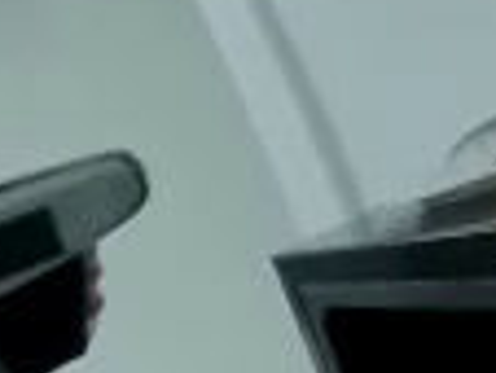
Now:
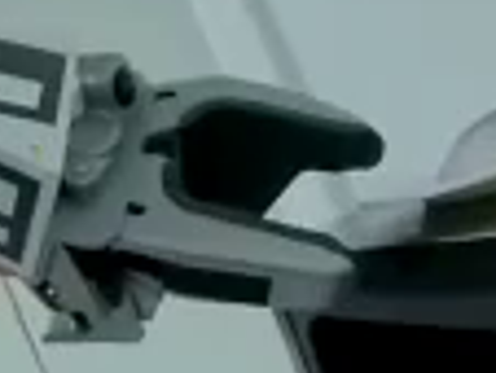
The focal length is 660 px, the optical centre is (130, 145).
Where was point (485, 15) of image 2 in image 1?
[485, 31]
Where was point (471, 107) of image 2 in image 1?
[466, 120]
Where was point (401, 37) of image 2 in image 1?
[407, 52]
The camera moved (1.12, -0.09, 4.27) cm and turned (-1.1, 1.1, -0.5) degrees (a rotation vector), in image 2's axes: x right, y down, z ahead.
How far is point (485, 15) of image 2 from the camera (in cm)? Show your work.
Match in image 1: (485, 31)
Lens distortion: too large to triangulate
Estimated depth ≈ 57.5 cm
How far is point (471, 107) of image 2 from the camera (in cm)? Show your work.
Match in image 1: (466, 120)
Lens distortion: too large to triangulate
Estimated depth ≈ 61.2 cm
